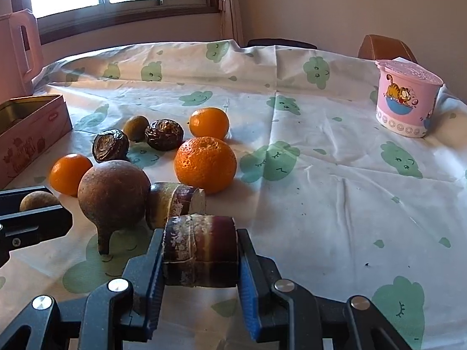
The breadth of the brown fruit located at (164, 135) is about 3.7 cm.
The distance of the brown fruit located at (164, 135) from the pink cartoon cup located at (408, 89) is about 29.4 cm.
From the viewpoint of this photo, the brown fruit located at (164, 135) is 24.0 cm away.
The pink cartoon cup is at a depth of 22.3 cm.
